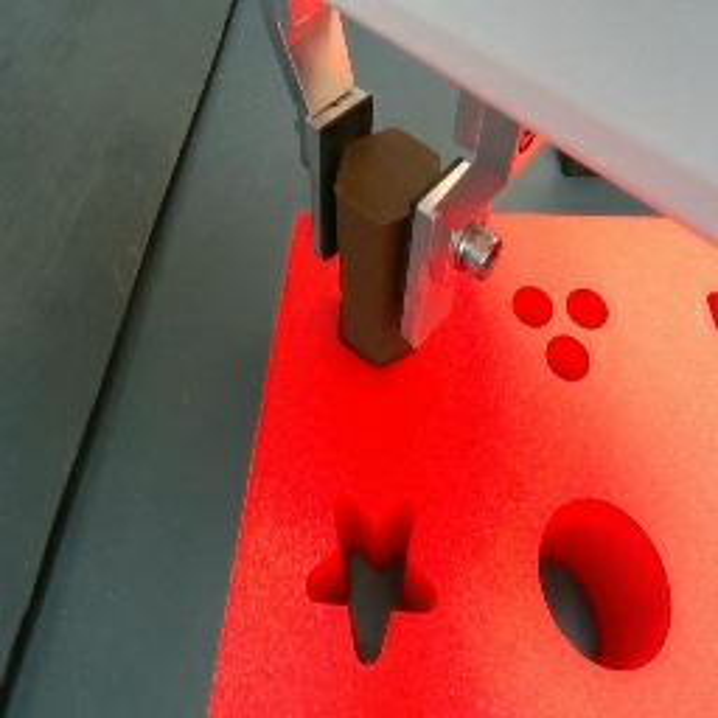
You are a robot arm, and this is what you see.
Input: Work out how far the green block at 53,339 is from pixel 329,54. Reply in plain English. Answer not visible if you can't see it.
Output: not visible
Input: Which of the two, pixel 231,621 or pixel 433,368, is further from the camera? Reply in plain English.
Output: Of the two, pixel 231,621 and pixel 433,368, the farther is pixel 433,368.
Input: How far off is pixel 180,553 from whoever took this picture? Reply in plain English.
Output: From where the picture was taken, pixel 180,553 is about 7.2 inches away.
